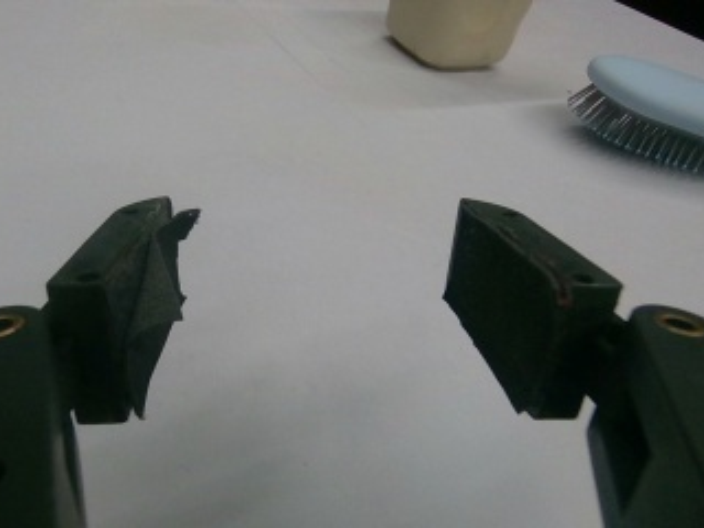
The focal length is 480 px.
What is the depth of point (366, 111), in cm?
29.4
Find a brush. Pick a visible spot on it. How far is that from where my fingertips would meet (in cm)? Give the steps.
Where the fingertips would meet: pixel (312, 243), depth ~ 10.8 cm
Brush: pixel (661, 113), depth ~ 27.3 cm
Forward = object depth - fingertip depth = 27.3 - 10.8 = 16.5 cm
Right of the fingertips ~ 20.8 cm
Down from the fingertips ~ -8.3 cm
Straight-line distance = sqrt(forward**2 + right**2 + down**2) = sqrt(16.5**2 + 20.8**2 + (-8.3)**2) = 27.8 cm
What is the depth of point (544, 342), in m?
0.079
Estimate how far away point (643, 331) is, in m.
0.069
